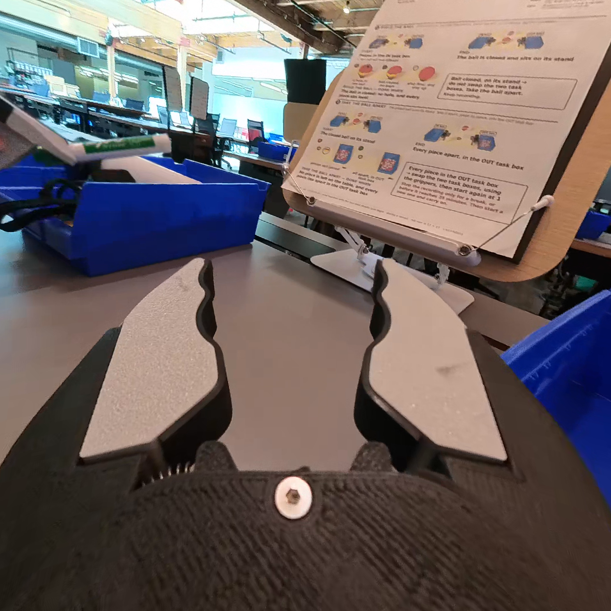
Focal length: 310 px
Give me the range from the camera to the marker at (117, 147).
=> 29.3 centimetres
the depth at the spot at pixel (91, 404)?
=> 6.9 centimetres
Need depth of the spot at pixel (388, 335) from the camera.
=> 8.9 centimetres
